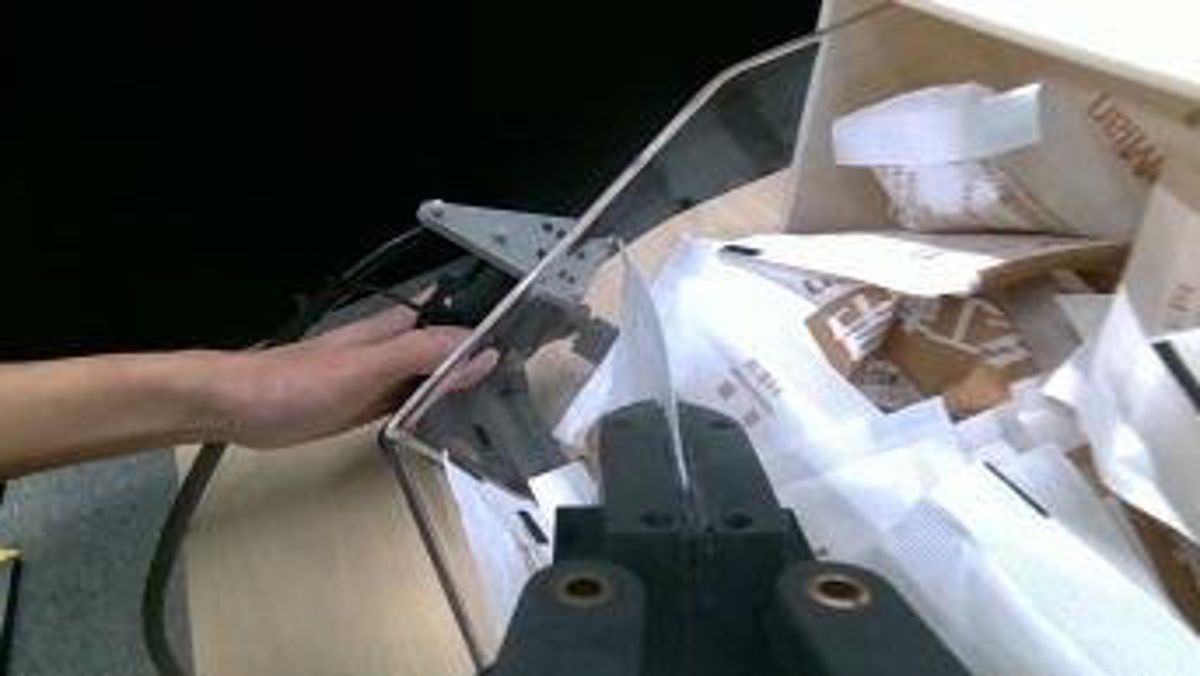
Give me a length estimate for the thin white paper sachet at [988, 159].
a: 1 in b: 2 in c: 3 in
b

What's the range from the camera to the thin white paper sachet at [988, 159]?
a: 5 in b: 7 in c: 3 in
a

